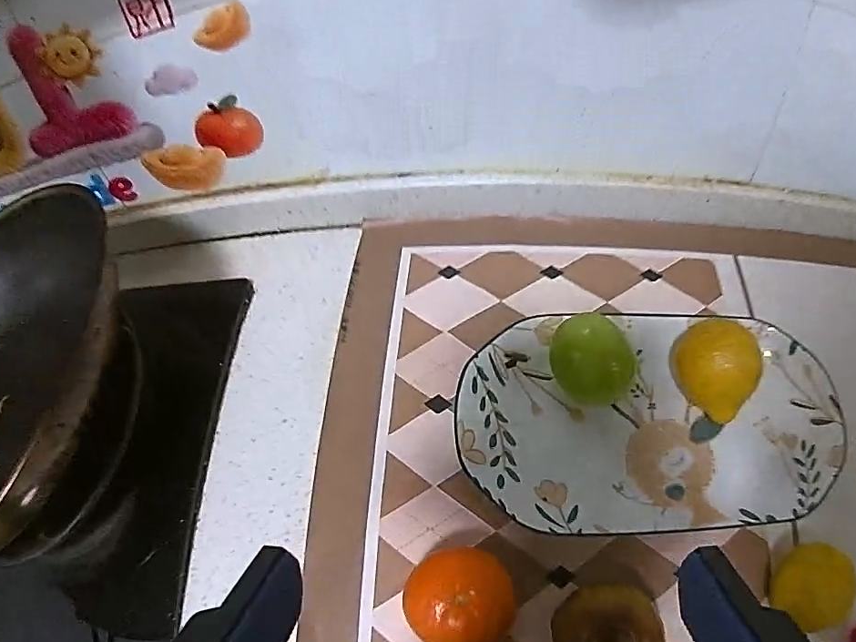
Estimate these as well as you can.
**Question:** Camera-to-green apple at [592, 361] range in centimeters?
**Answer:** 34.1cm

**Question:** Tell me if the green apple at [592, 361] would slide into a 8.5cm opening without touching the sides. Answer yes or no.
**Answer:** Yes

**Question:** Give me the range from the camera to the oval plate. Measure in centimeters.
**Answer:** 35.8cm

